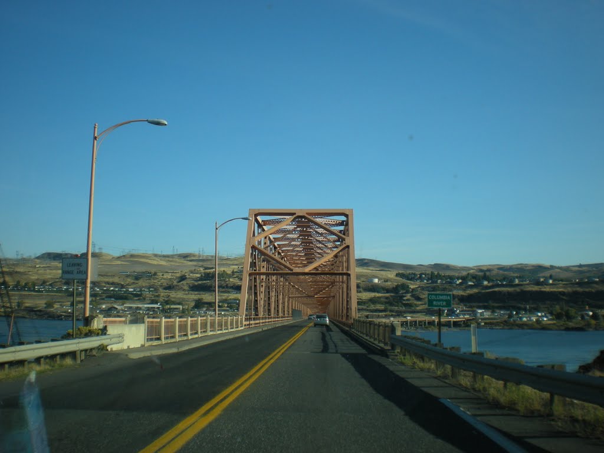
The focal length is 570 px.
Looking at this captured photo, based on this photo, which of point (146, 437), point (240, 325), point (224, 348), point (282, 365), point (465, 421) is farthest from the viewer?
point (240, 325)

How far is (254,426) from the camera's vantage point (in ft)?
23.6

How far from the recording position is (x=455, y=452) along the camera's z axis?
594cm

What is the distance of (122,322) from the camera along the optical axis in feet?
67.6

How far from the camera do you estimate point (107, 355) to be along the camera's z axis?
17.0 m

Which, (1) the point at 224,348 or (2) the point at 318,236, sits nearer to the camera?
(1) the point at 224,348

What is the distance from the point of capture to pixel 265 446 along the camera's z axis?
619 cm

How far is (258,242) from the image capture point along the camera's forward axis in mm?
71750

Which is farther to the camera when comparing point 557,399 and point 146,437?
point 557,399

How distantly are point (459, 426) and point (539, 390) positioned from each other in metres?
1.32

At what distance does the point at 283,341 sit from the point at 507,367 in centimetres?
2136

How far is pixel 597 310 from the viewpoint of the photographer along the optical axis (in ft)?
260

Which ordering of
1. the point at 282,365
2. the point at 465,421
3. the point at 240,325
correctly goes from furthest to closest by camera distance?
the point at 240,325
the point at 282,365
the point at 465,421

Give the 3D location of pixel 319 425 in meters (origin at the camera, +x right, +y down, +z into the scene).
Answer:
(0.23, 2.57, 7.34)

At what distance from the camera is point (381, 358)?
1891 cm

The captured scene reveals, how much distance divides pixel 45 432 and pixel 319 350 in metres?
17.1

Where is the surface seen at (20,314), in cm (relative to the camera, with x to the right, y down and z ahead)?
(-1156, 360, 2339)

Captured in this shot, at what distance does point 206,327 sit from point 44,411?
2598 cm

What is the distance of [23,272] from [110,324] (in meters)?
4.30

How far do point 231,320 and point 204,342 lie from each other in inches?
639

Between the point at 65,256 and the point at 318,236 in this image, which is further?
the point at 318,236

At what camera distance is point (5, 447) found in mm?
6031

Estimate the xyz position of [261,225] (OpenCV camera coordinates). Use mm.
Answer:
(-4946, -107, 68625)
